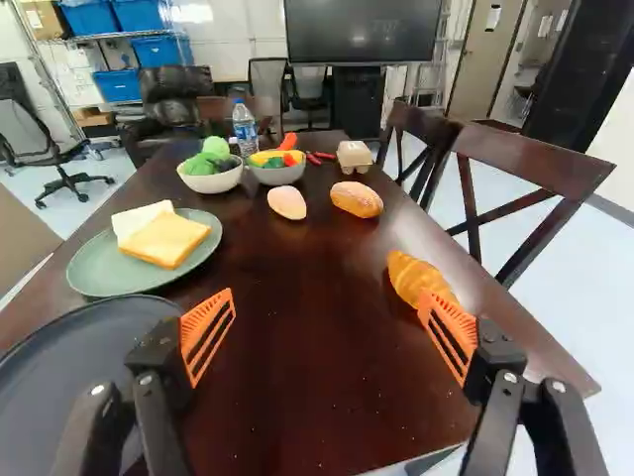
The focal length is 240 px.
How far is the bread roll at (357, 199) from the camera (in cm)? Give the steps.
Real size ≈ 12.7 cm
Opposite edges: (332, 187), (381, 210)
Size in pixels = √((381 - 332)² + (210 - 187)²) = 54 px
Depth = focal length × real size / size in pixels = 240 × 12.7 / 54 = 56.4 cm
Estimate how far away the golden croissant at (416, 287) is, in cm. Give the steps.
Real size ≈ 6.3 cm
Opposite edges: (406, 300), (433, 266)
Size in pixels = √((433 - 406)² + (300 - 266)²) = 43 px
Depth = focal length × real size / size in pixels = 240 × 6.3 / 43 = 35.2 cm
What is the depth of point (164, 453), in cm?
7.9
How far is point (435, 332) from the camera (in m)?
0.16
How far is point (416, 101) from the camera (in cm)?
388.4
